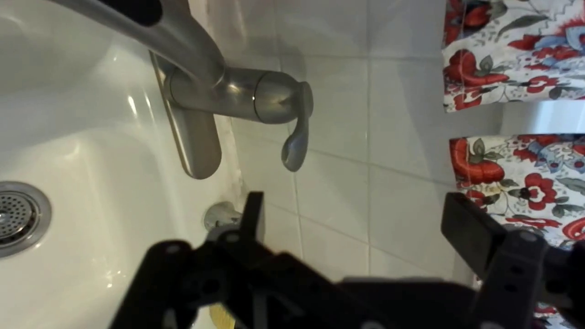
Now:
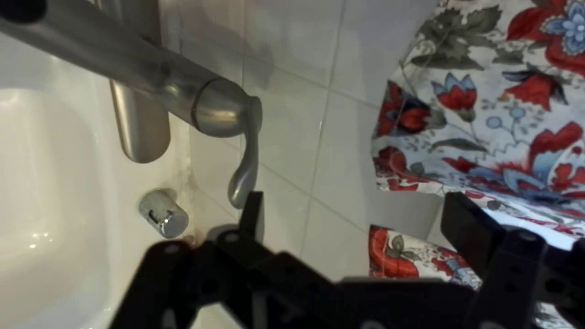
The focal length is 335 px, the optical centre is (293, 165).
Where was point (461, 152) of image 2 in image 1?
[525, 30]
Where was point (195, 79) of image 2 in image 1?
[250, 78]
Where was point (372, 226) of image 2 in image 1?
[451, 141]
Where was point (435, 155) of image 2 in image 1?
[502, 42]
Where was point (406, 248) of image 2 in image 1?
[487, 150]
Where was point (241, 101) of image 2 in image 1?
[292, 87]
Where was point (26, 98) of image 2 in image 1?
[87, 145]
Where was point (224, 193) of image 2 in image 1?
[280, 193]
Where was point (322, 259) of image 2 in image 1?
[392, 223]
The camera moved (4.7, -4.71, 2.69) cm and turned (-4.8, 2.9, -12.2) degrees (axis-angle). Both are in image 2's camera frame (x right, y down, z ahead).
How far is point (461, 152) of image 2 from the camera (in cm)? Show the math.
Same point in image 1: (525, 30)
Lens distortion: small
Corrected for the turn = (525, 30) rotated by (4.8, -2.9, 12.2) degrees = (533, 53)
Shift in y = 53 - 152 = -99 px
Pixels from centre = 53 - 165 = -112 px
Depth = (focal length * move down - pixels from centre * move ahead) / shift = (335 * (-4.71) - (-112) * 2.69) / (-99) = (-1577.85 - (-301.28)) / (-99) = -1276.57 / (-99) = 12.9 cm
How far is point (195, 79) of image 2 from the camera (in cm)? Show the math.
Same point in image 1: (250, 78)
Lens distortion: small
Corrected for the turn = (250, 78) rotated by (4.8, -2.9, 12.2) degrees = (254, 38)
Shift in x = 254 - 195 = 59 px
Pixels from centre = 254 - 293 = -39 px
Depth = (focal length * move right - pixels from centre * move ahead) / shift = (335 * 4.7 - (-39) * 2.69) / 59 = (1574.5 - (-104.91)) / 59 = 1679.41 / 59 = 28.5 cm
